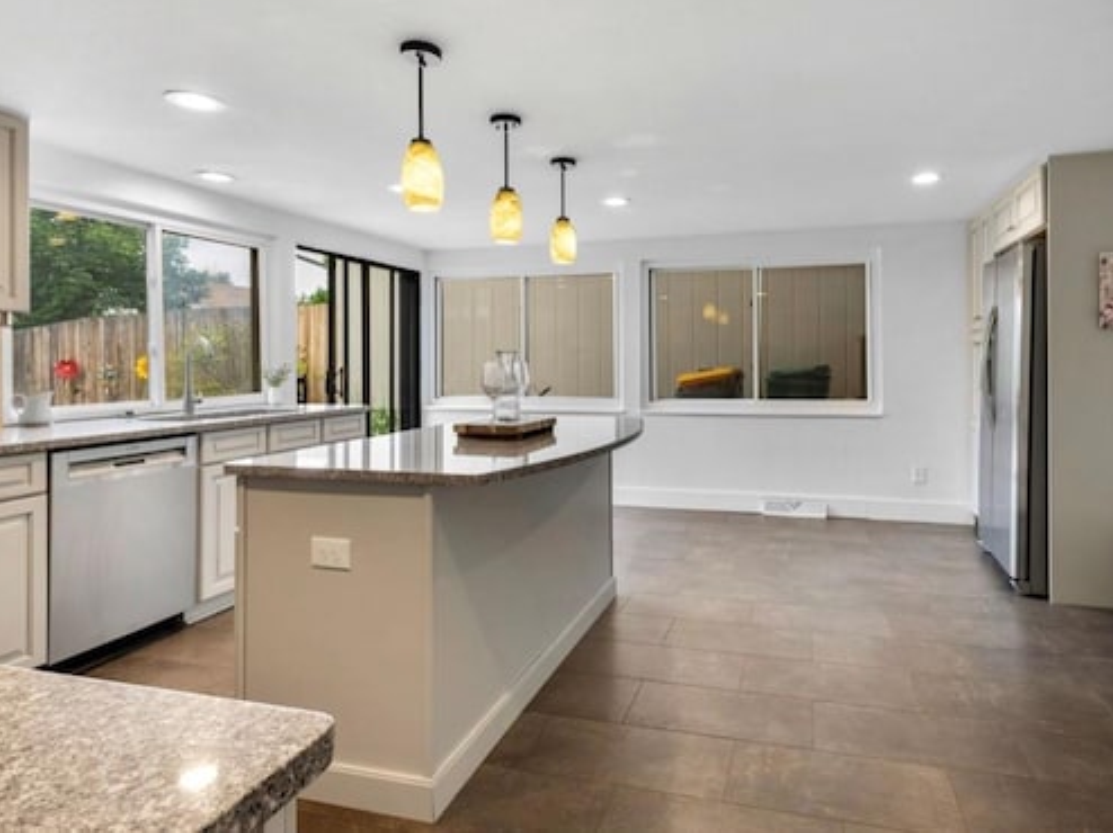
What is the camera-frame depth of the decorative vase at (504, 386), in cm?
280.3
